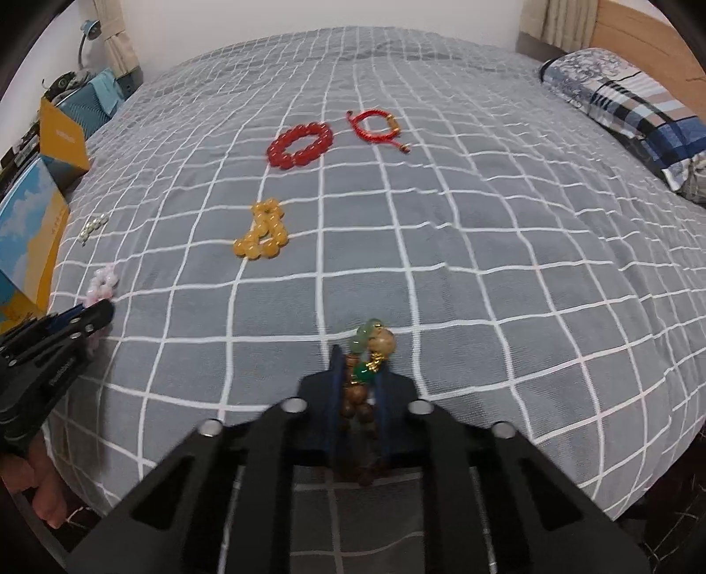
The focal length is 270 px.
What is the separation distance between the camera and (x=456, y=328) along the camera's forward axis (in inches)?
5.11

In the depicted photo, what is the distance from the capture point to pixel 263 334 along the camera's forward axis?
0.415 feet

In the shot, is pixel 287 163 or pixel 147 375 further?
pixel 287 163

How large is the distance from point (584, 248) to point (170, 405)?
0.971ft

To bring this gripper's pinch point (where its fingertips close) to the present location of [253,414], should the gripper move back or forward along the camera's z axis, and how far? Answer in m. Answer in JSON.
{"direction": "back", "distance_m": 0.027}

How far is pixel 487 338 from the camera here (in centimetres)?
12.8

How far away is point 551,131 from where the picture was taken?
0.943 ft

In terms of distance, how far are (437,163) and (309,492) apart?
0.247m

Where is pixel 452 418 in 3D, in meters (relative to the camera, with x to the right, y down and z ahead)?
(0.027, 0.038, 0.070)

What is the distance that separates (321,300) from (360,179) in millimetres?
110

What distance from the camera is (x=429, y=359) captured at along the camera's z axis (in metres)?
0.120

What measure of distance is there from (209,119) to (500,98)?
52.6cm

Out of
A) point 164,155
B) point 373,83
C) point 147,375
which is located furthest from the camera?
point 373,83

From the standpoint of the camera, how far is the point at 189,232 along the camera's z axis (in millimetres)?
173

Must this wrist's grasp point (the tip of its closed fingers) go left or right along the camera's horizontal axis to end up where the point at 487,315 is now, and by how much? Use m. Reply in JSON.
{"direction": "right", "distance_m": 0.068}

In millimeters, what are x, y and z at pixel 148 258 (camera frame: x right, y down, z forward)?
(-164, -23, 162)

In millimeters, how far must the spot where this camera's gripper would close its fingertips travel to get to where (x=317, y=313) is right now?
33

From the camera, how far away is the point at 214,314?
0.441 feet

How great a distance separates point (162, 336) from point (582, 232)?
0.323m

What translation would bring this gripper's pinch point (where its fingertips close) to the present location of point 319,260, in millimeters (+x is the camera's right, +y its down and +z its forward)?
(-25, -52, 25)

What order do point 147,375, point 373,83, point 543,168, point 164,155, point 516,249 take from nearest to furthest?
point 147,375 → point 516,249 → point 543,168 → point 164,155 → point 373,83

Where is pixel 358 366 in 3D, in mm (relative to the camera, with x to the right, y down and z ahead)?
(-1, 31, 104)

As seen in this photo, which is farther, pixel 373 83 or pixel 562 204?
pixel 373 83

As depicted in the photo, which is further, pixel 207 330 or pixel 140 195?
pixel 140 195

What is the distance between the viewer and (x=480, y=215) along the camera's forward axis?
0.180 metres

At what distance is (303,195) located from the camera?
191 millimetres

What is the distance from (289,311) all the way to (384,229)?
7.8 cm
